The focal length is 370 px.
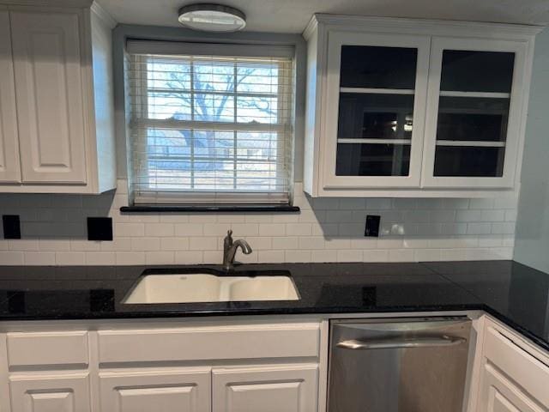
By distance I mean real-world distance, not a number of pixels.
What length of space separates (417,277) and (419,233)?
333mm

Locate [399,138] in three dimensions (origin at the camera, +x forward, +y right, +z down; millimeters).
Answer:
(1772, 597, -322)

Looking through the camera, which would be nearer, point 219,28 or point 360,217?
point 219,28

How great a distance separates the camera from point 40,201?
192 cm

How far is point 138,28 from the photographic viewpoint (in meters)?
1.87

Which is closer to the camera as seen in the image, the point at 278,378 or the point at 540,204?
the point at 278,378

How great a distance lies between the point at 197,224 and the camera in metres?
2.02

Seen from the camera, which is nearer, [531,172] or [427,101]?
[427,101]

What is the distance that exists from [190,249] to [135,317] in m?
0.63

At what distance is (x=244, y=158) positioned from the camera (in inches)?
81.1

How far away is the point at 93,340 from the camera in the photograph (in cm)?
144

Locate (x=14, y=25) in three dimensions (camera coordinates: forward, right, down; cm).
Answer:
(155, -109, -75)

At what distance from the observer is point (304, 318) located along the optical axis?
1524 millimetres

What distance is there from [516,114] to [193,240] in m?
1.76

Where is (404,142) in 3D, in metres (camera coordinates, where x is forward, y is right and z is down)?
(1.77, 0.62, -0.31)

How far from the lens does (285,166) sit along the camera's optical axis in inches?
82.7

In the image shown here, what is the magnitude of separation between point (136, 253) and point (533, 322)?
71.9 inches

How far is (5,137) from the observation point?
1604mm

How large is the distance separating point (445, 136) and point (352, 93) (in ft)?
1.67

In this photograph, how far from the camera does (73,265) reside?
6.48 feet

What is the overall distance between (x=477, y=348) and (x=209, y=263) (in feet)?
4.40
